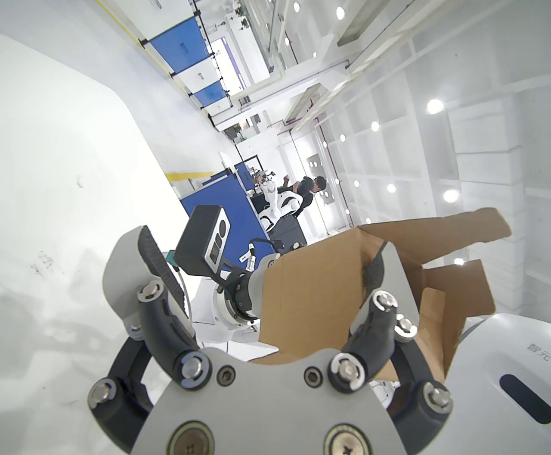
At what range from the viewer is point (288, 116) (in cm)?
693.9

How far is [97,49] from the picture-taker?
1.848 metres

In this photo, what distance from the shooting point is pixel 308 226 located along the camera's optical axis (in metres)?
7.320

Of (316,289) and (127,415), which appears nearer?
(127,415)

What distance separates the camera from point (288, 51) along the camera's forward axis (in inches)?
231.30

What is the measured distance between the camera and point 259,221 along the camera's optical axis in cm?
122.1

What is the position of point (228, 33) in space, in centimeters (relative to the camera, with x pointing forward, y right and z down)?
(536.0, -109.1, -549.5)

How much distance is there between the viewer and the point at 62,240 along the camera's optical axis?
22.6 centimetres

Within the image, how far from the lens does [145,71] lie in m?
2.966

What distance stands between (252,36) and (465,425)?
7.769m

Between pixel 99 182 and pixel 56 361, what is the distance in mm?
262

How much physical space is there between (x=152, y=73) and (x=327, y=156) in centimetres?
563.8

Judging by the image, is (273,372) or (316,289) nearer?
(273,372)

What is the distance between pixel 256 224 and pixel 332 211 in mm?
6710

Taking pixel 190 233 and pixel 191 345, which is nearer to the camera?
pixel 191 345

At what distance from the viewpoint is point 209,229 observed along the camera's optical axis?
0.187 metres

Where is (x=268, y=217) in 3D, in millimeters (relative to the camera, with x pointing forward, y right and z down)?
(2590, 7, -192)
